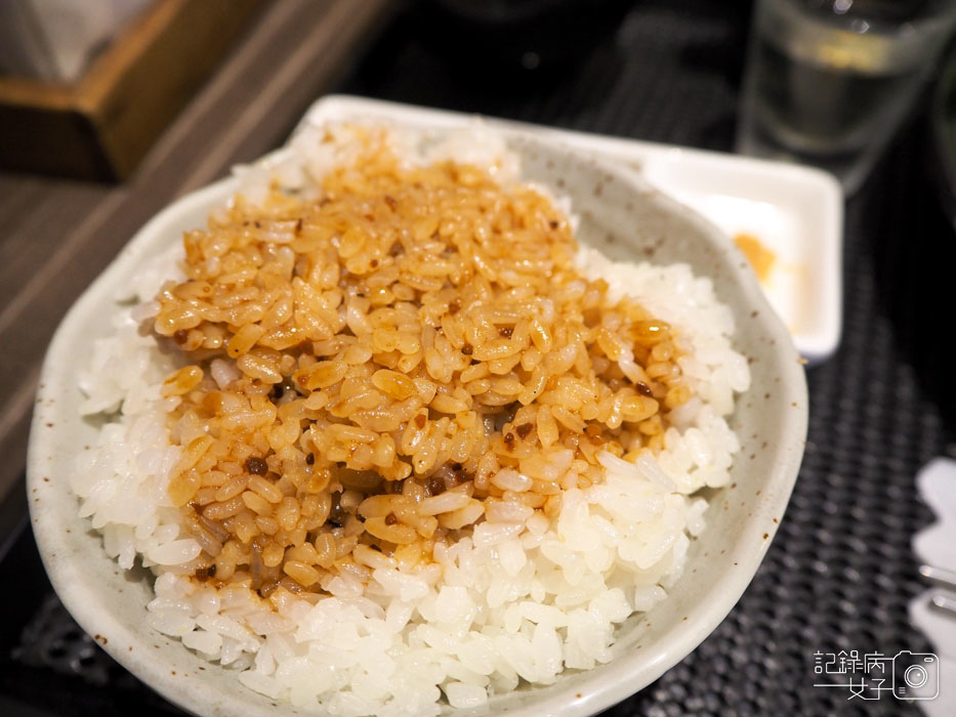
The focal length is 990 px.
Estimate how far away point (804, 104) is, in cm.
25.9
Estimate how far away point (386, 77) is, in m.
0.29
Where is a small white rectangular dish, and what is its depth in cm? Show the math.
Location: (718, 198)
Edges: (329, 95), (841, 259)
Span in pixels = sqrt((841 - 329)^2 + (259 - 95)^2) = 538 px
Real span: about 12.5 cm
Distance from the camera = focal length * real span / span in pixels = 990 * 12.5 / 538 = 23.0 cm
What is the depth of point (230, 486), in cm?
14.5
